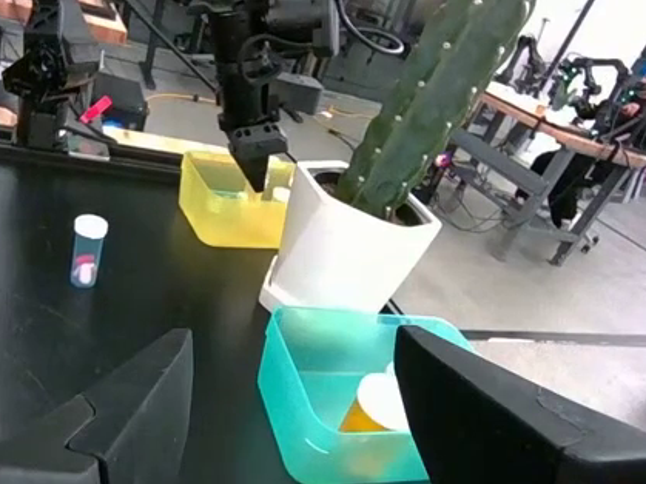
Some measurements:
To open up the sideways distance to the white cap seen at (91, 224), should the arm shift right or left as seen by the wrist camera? Right
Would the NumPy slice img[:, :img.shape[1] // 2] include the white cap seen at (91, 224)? Yes
